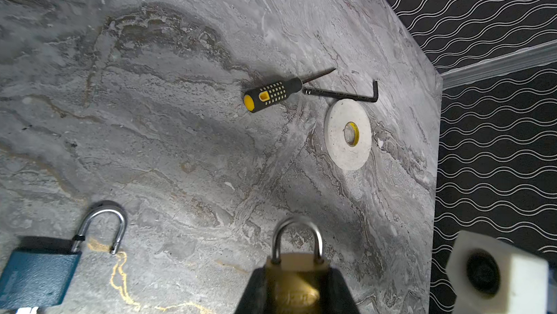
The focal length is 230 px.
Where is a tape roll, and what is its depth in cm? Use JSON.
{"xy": [346, 114], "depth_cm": 39.6}
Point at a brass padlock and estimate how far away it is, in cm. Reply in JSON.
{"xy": [296, 272], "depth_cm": 8.5}
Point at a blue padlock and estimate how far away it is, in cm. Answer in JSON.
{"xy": [37, 273], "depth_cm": 16.4}
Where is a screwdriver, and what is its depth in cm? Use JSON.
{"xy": [264, 96], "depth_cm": 27.5}
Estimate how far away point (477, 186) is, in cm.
61.0
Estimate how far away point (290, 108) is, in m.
0.333
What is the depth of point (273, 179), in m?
0.308
